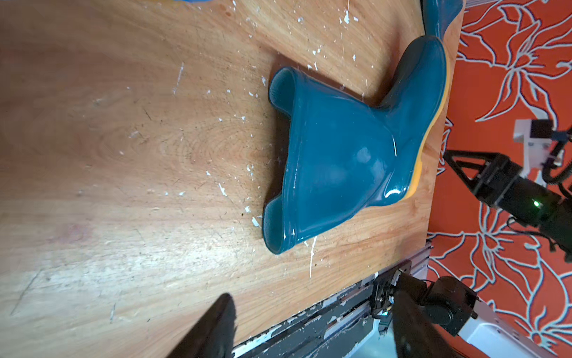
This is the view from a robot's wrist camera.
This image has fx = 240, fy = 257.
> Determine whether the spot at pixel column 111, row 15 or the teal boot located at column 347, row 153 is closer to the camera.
The spot at pixel column 111, row 15.
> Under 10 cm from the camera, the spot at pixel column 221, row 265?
No.
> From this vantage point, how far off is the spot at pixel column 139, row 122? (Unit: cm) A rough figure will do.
16 cm.
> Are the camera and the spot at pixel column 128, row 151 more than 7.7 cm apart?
Yes.
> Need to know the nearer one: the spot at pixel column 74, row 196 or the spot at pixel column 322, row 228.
The spot at pixel column 74, row 196.
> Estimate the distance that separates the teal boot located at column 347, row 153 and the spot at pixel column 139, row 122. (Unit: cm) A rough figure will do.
18 cm.
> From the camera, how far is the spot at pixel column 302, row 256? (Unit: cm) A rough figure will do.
29 cm.
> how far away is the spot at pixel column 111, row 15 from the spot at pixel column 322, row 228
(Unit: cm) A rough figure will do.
22 cm.
